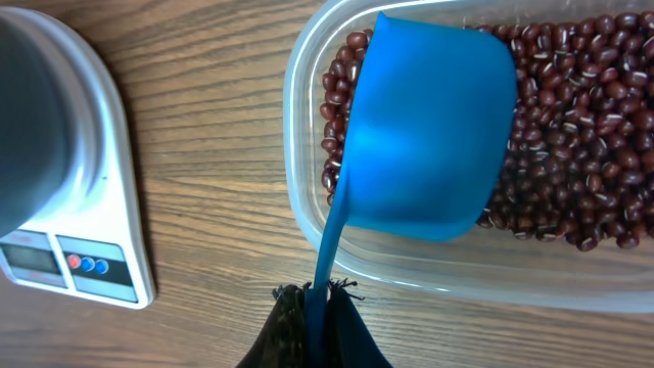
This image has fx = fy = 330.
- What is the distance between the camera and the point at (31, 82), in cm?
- 17.5 cm, roughly.
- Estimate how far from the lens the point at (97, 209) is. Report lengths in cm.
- It's 23.8 cm away.
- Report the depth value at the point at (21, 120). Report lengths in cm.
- I'd estimate 16.5 cm.
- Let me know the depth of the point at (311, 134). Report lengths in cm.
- 13.5 cm.
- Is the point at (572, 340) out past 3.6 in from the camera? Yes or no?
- yes
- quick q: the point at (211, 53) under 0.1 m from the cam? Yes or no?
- no
